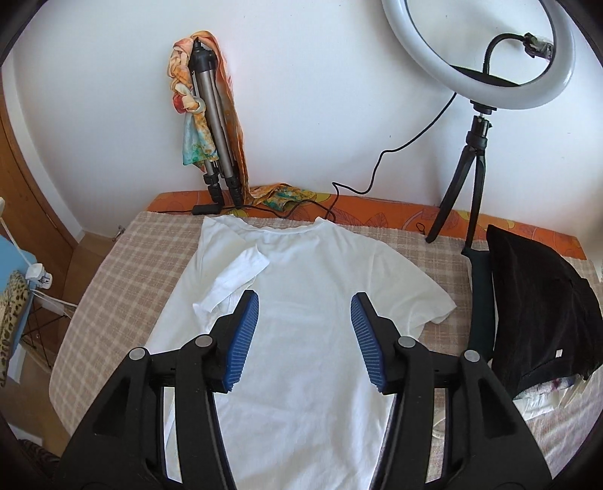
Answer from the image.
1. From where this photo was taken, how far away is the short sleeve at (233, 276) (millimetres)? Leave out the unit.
299
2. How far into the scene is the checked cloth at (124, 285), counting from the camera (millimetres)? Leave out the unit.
339
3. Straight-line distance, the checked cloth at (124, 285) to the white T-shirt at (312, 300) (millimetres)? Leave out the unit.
355
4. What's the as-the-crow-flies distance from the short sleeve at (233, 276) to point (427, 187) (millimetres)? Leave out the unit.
350
